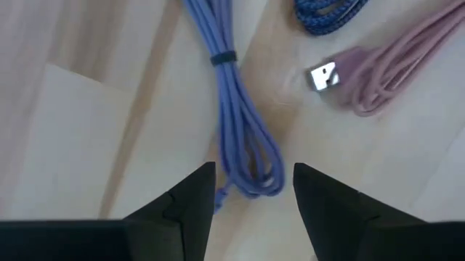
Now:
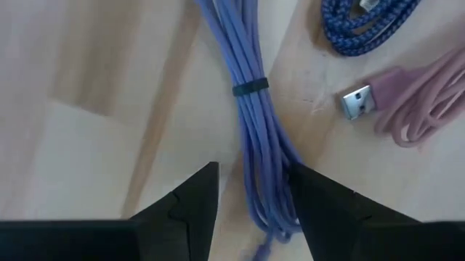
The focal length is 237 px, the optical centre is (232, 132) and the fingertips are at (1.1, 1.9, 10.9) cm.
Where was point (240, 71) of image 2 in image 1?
[214, 42]
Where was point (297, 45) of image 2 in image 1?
[272, 26]
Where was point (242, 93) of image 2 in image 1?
[217, 63]
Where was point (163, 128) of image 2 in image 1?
[151, 96]
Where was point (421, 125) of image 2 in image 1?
[376, 98]
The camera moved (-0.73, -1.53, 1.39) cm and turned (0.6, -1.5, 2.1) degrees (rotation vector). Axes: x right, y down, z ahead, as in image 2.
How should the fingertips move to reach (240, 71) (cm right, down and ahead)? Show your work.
In image 1: (214, 42)
Lens distortion: small
With the camera's turn undone = (214, 42) rotated by (-0.6, 1.5, -2.1) degrees = (217, 46)
Parallax in y = 46 - 71 = -25 px
Pixels from centre = 46 - 132 = -86 px
Depth = (focal length * move down - pixels from centre * move ahead) / parallax = (237 * (-1.53) - (-86) * 1.39) / (-25) = (-362.61 - (-119.54)) / (-25) = -243.07 / (-25) = 9.7 cm
Right of the camera = (x - centre x) * depth / focal length = (240 - 232) * 9.7 / 237 = 0.3 cm
Down from the camera = (y - centre y) * depth / focal length = (71 - 132) * 9.7 / 237 = -2.5 cm
From the fingertips = (right, down, depth) - fingertips = (0.3, -2.5, 9.7) - (1.1, 1.9, 10.9) = (-0.8, -4.4, -1.2) cm
If I closed now, would that point be between the fingertips? no
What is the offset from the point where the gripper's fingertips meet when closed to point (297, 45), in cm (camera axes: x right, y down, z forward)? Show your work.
In image 1: (272, 26)
Lens distortion: small
With the camera's turn undone = (272, 26) rotated by (-0.6, 1.5, -2.1) degrees = (274, 27)
Parallax in x = 274 - 297 = -23 px
Pixels from centre = 274 - 232 = 42 px
Depth = (focal length * move right - pixels from centre * move ahead) / parallax = (237 * (-0.73) - 42 * 1.39) / (-23) = (-173.01 - 58.38) / (-23) = -231.39 / (-23) = 10.1 cm
Right of the camera = (x - centre x) * depth / focal length = (297 - 232) * 10.1 / 237 = 2.8 cm
Down from the camera = (y - centre y) * depth / focal length = (45 - 132) * 10.1 / 237 = -3.7 cm
From the fingertips = (right, down, depth) - fingertips = (2.8, -3.7, 10.1) - (1.1, 1.9, 10.9) = (1.7, -5.6, -0.8) cm
If I closed now, would that point be between the fingertips? no
